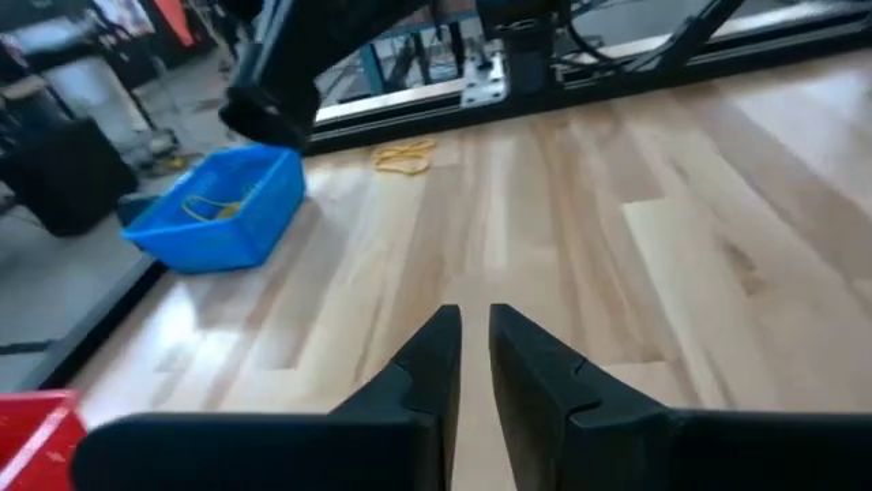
Would the gripper still be short of the blue basket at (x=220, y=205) after advancing 6.6 inches in the direction it points?
a) No
b) Yes
b) Yes
can u tell if the blue basket is left or right of gripper
a) right
b) left
b) left
